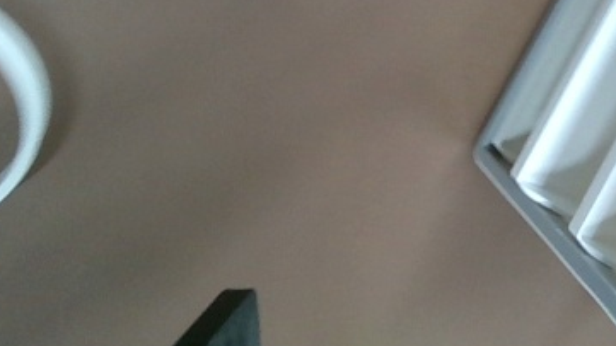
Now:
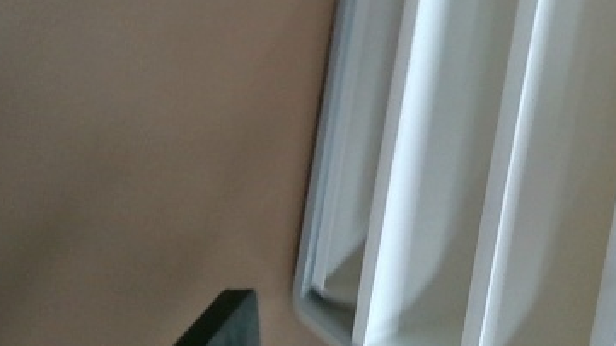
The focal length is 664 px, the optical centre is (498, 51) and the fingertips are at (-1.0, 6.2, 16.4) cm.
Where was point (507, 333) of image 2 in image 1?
out of view
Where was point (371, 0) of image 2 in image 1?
out of view
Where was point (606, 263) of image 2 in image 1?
out of view
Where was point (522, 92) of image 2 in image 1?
out of view
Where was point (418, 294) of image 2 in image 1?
[568, 165]
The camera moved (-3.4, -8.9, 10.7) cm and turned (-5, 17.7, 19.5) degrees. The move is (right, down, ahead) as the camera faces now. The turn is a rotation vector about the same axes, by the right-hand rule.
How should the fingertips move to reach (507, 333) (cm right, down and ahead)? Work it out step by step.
In image 1: out of view, so can't triangulate
Estimated depth ≈ 32.2 cm
Right of the camera = (x - centre x) × depth / focal length = (507 - 498) × 32.2 / 664 = 0.4 cm
Down from the camera = (y - centre y) × depth / focal length = (333 - 51) × 32.2 / 664 = 13.7 cm
Offset = (right, down, depth) - fingertips = (0.4, 13.7, 32.2) - (-1.0, 6.2, 16.4) = (1.4, 7.5, 15.8) cm
Is that point where the fingertips would close? no
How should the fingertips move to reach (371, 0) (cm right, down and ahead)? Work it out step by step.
In image 1: out of view, so can't triangulate
Estimated depth ≈ 38.8 cm
Right of the camera = (x - centre x) × depth / focal length = (371 - 498) × 38.8 / 664 = -7.4 cm
Down from the camera = (y - centre y) × depth / focal length = (0 - 51) × 38.8 / 664 = -3.0 cm
Offset = (right, down, depth) - fingertips = (-7.4, -3.0, 38.8) - (-1.0, 6.2, 16.4) = (-6.4, -9.2, 22.4) cm
Is that point where the fingertips would close? no
